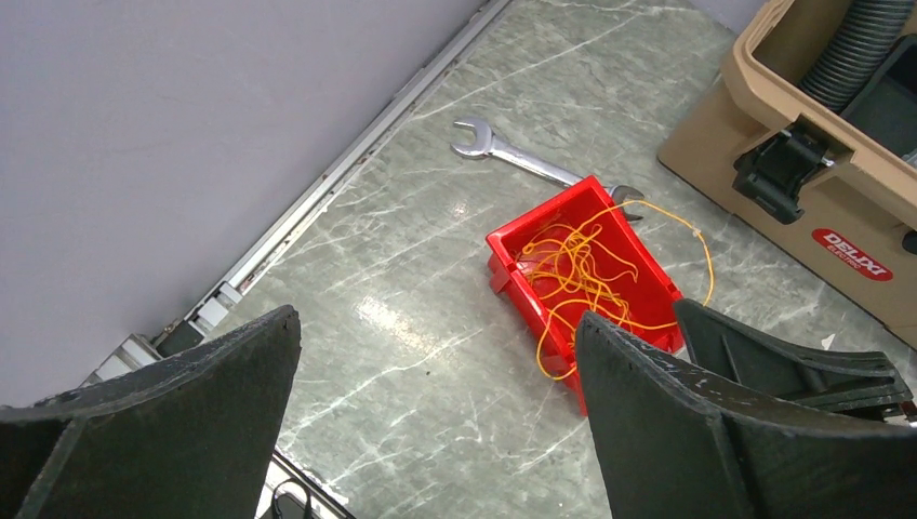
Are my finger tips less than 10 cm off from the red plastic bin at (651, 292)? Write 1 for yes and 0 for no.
0
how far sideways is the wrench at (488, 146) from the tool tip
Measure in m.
0.036 m right
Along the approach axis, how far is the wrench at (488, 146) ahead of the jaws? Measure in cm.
33.6 cm
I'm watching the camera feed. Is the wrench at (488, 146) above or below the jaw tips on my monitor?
above
